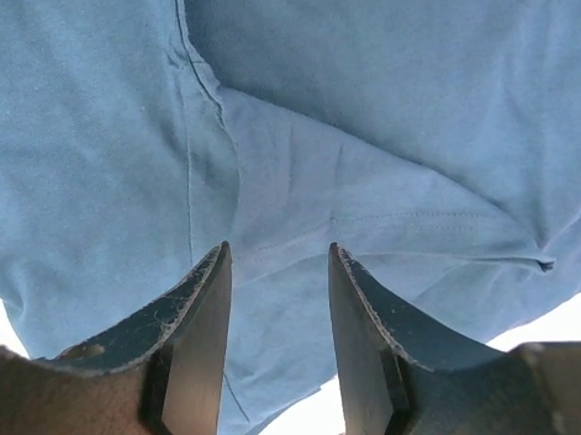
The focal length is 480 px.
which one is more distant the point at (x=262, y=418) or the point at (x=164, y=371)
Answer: the point at (x=262, y=418)
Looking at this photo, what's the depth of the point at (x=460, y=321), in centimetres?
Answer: 28.7 cm
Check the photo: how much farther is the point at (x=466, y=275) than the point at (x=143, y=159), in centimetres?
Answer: 10.3 cm
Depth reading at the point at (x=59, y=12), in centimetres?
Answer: 13.4 cm
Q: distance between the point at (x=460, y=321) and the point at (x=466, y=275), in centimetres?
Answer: 3.1 cm
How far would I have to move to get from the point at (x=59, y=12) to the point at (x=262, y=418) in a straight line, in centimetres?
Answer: 22.0 cm
